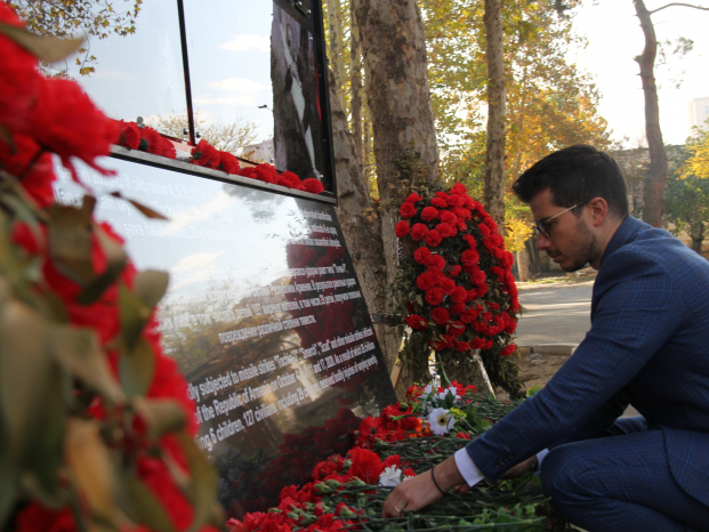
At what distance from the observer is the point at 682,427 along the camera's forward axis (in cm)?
198

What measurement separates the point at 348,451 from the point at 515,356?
10.8ft

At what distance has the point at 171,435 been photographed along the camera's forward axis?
0.57m

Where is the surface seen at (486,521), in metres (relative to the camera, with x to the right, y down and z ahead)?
(0.42, 0.81, 1.82)

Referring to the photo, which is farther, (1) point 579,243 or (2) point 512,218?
(2) point 512,218

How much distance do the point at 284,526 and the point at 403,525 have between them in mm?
389

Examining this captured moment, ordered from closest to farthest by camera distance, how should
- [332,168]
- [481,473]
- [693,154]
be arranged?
[481,473], [332,168], [693,154]

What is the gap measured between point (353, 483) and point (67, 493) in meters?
1.92

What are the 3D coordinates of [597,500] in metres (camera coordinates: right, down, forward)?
(0.79, 0.76, 1.86)

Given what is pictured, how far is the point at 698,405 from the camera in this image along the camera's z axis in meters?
1.92

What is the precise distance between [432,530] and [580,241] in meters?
1.29

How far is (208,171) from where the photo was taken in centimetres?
243

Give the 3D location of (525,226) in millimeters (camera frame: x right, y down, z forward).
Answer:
(7320, -1683, 24475)

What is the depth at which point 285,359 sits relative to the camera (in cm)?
254

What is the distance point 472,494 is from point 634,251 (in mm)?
1043

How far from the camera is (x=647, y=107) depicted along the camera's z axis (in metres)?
14.1

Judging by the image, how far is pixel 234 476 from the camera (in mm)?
2057

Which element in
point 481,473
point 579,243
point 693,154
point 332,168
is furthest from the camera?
point 693,154

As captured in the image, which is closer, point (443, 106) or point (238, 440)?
point (238, 440)

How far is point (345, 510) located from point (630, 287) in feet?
4.00

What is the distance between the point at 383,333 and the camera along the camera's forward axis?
19.6 ft

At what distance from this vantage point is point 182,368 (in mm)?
1957

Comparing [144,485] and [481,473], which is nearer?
[144,485]
